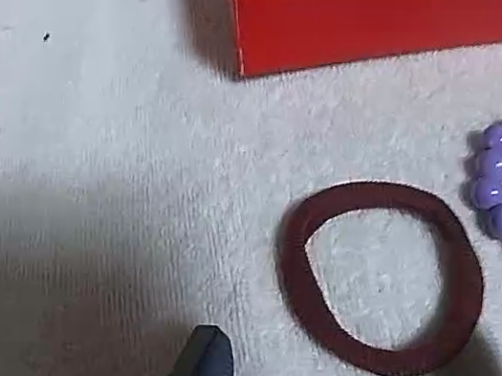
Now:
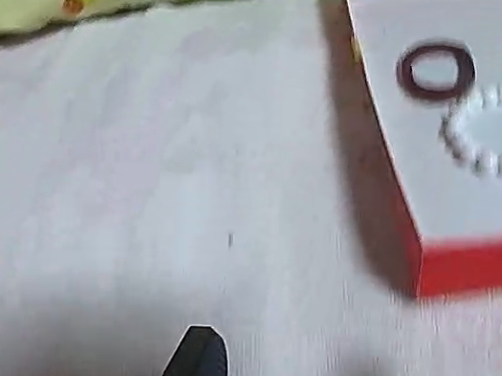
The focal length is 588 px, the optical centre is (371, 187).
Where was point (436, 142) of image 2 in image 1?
out of view
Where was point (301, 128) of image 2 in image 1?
out of view
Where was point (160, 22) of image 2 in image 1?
out of view
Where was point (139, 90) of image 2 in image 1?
out of view
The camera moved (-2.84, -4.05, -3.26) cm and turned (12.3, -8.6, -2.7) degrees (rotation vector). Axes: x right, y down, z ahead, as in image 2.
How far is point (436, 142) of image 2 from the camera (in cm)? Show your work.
Same point in image 1: out of view, so can't triangulate
Depth by eye ≈ 28.2 cm
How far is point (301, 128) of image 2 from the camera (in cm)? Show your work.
Same point in image 1: out of view, so can't triangulate
Depth by eye ≈ 29.9 cm
